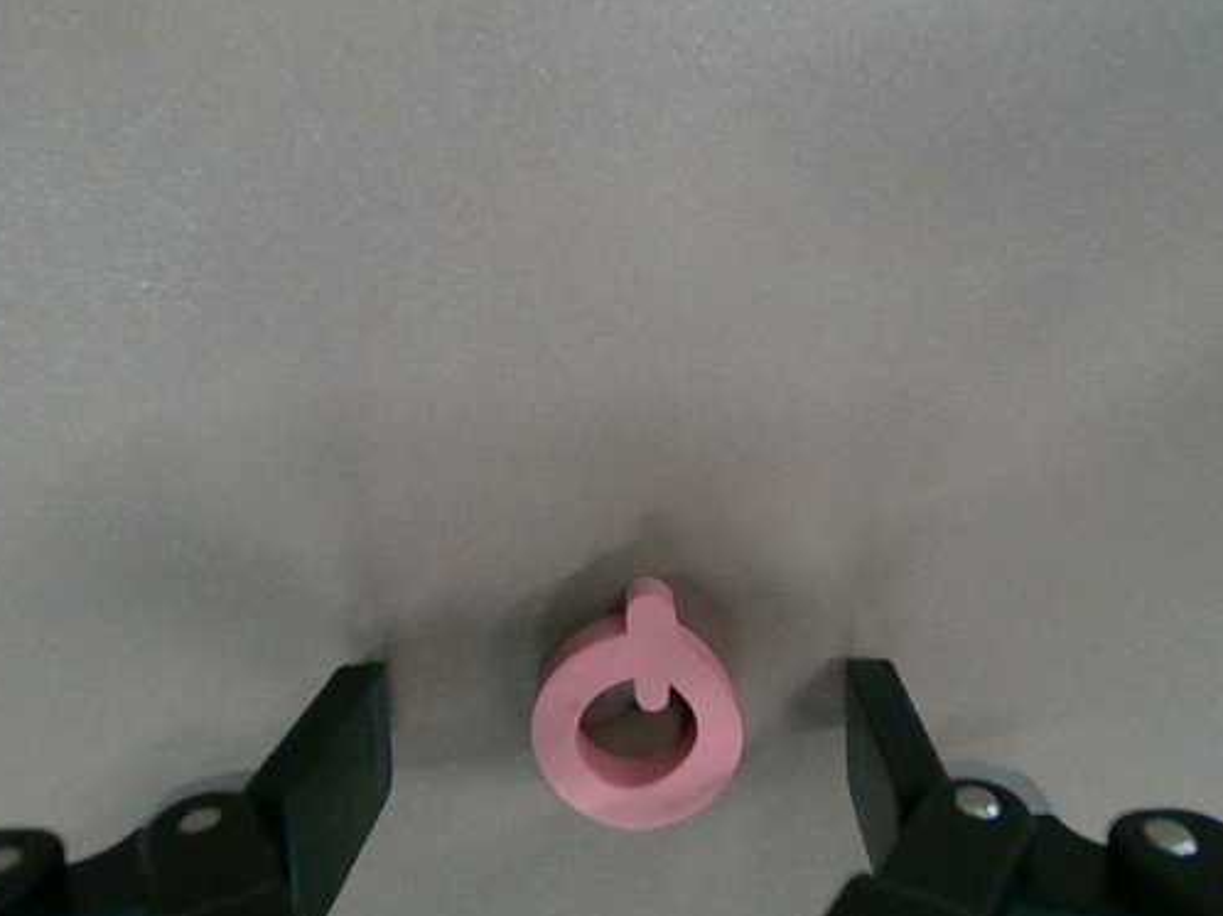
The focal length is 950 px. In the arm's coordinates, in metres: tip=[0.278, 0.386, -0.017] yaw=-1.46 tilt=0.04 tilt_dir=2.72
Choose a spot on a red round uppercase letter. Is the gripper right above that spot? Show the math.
Red round uppercase letter: pixel (637, 725)
Spot straight below the gripper: (615, 693)
Offset right in the picture: about 0.004 m
Offset up in the picture: about -0.002 m
Picture right, in the arm's axes = (cos(yaw), sin(yaw)) = (cos(-1.46), sin(-1.46)) = (0.111, -0.994)
Picture up, in the arm's axes = (-sin(yaw), cos(yaw)) = (0.994, 0.111)
Move = offset right * picture right + offset up * picture up = 0.004 * (0.111, -0.994) + (-0.002) * (0.994, 0.111) = (-0.002, -0.004) m
Goal = tip + move = (0.278, 0.386) + (-0.002, -0.004) = (0.276, 0.382) m
Distance to move = sqrt((-0.002)^2 + (-0.004)^2) = 0.004 m
Lined up (within 0.02 m)? 0.004 < 0.02, so yes
